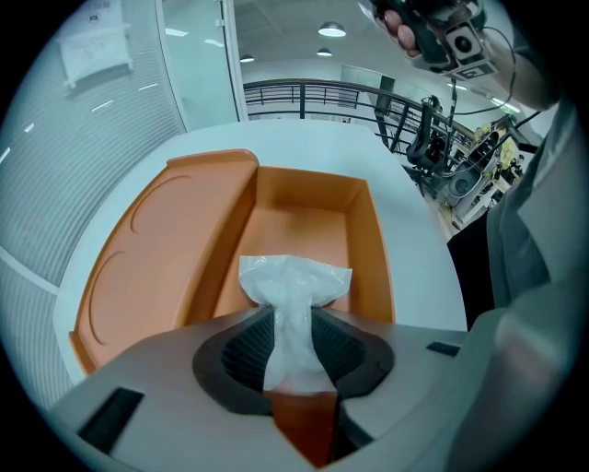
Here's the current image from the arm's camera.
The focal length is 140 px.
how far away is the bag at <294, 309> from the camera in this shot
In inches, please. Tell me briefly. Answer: From where the picture was taken, the bag at <294, 309> is about 4.2 inches away.
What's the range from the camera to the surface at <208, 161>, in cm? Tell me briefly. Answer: The surface at <208, 161> has a depth from the camera of 14.3 centimeters.
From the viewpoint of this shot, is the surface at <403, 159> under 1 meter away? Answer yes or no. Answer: no
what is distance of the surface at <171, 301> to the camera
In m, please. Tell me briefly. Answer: The camera is separated from the surface at <171, 301> by 0.065 meters.
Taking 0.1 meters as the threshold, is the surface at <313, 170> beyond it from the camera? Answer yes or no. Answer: yes
